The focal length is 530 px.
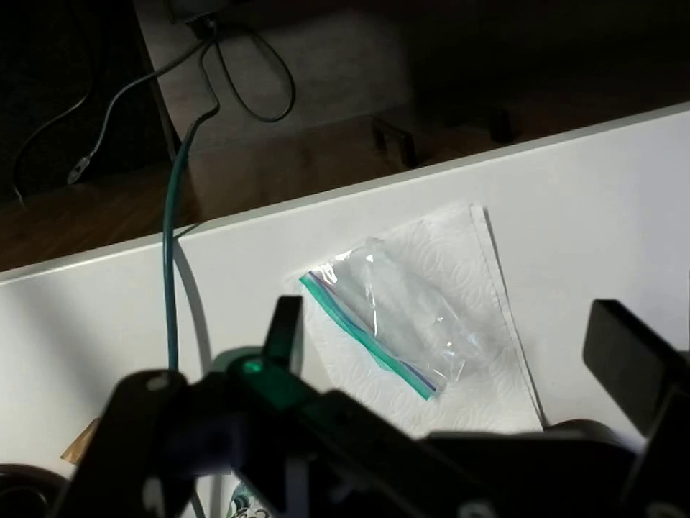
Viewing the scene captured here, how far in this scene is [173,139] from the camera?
1262mm

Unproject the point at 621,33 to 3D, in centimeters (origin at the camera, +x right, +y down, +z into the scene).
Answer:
(65.5, -53.4, 125.4)

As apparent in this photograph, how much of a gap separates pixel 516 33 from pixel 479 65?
10.9 cm

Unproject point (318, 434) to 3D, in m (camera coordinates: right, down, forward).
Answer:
(-0.004, 0.029, 0.087)

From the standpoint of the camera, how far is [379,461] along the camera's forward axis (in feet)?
0.266

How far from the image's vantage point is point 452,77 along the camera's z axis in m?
1.277

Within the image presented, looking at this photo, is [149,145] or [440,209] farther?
[149,145]

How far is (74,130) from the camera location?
1231 mm

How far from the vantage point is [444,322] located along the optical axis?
50.5 cm

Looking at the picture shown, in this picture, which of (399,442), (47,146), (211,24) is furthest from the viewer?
(47,146)

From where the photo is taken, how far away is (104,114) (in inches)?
48.31

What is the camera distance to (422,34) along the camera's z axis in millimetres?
1239

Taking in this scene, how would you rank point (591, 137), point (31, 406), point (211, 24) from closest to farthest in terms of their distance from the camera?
point (591, 137), point (31, 406), point (211, 24)

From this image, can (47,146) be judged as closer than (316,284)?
No

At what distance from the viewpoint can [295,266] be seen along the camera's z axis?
47.1 cm

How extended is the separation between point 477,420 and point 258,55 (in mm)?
989

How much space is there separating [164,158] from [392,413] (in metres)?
0.970

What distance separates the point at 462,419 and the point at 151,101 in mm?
1038

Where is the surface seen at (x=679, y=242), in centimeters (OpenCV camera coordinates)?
(31.8, -1.5, 50.3)

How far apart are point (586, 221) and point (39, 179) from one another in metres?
1.233

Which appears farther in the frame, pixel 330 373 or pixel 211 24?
pixel 211 24

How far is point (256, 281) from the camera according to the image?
0.472 metres

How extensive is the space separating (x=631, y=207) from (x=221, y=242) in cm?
37.3
